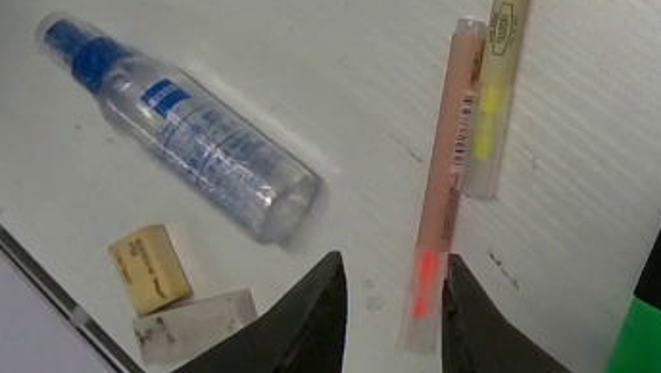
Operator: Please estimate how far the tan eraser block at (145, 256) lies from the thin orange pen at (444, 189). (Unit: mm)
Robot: 132 millimetres
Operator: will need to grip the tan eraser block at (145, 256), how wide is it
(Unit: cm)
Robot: 2.4 centimetres
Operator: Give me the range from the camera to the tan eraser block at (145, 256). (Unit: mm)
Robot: 307 millimetres
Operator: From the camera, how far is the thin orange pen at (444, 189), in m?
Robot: 0.263 metres
